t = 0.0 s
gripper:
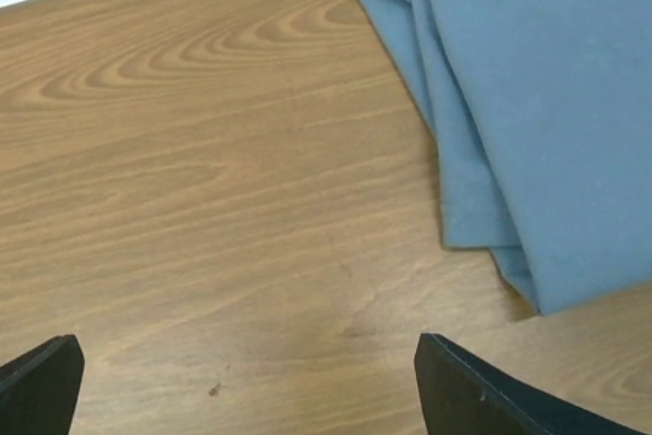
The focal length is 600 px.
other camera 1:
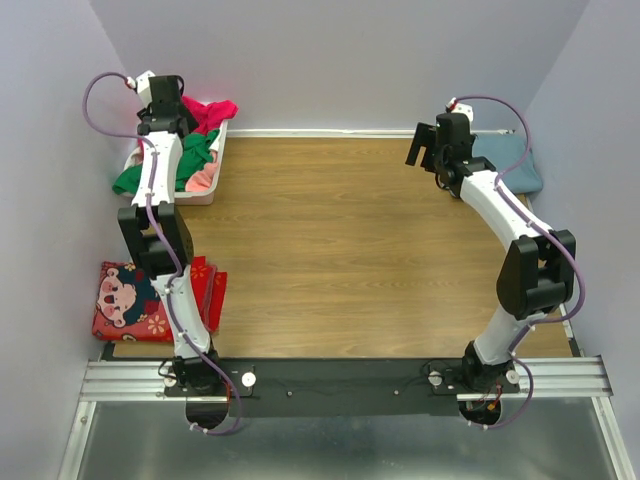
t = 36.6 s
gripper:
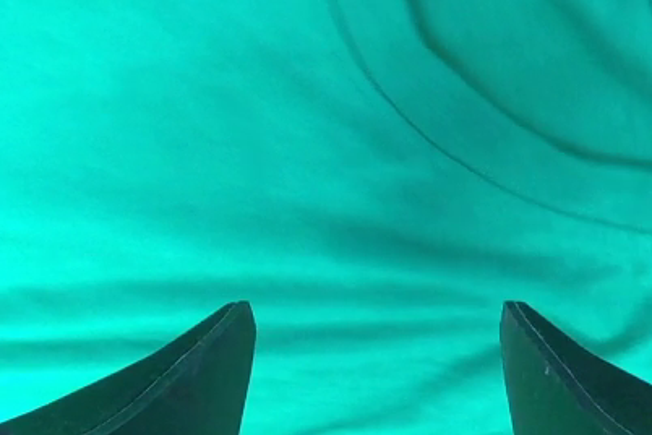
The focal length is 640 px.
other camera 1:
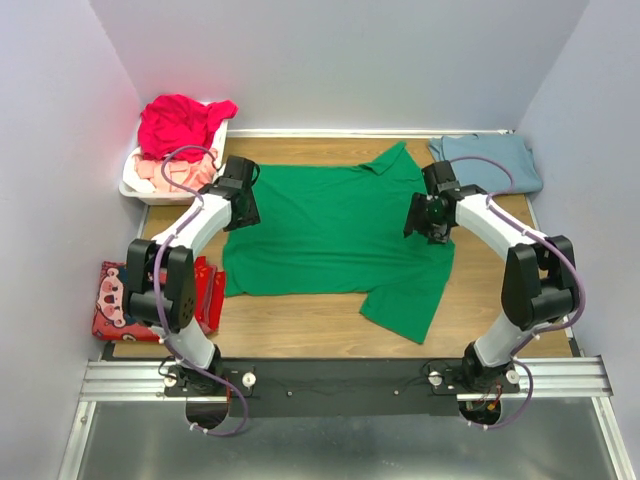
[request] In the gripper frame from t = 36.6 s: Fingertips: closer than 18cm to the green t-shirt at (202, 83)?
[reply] yes
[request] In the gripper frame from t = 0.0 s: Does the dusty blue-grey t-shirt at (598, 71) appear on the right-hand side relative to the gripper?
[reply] yes
